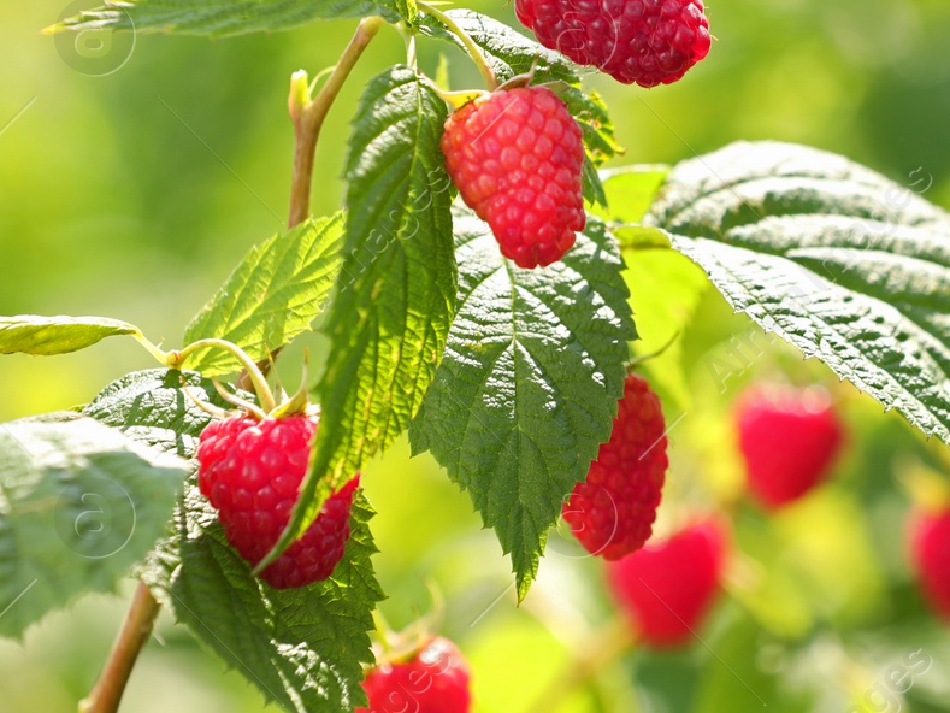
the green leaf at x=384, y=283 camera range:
232 mm
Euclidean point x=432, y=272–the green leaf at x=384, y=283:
6 mm
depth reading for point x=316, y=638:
247 mm
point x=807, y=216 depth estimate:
294 mm
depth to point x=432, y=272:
235 mm
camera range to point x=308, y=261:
255 mm
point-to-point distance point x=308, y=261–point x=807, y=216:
67 mm
